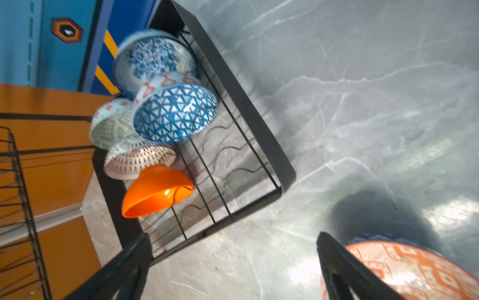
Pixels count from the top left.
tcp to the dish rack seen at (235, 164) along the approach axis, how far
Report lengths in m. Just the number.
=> 0.17
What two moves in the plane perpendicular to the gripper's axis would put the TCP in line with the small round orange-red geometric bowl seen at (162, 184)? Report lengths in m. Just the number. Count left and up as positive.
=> (+0.10, -0.07)
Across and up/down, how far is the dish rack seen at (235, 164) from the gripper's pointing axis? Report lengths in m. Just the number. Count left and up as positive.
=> (-0.01, -0.06)
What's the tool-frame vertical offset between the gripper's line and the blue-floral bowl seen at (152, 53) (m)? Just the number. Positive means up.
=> +0.09
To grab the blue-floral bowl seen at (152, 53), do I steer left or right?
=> left
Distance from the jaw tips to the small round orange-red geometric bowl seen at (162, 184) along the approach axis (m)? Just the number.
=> 0.14
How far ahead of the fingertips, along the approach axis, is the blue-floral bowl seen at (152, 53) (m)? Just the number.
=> 0.24
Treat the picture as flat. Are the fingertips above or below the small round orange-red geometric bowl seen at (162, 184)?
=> below
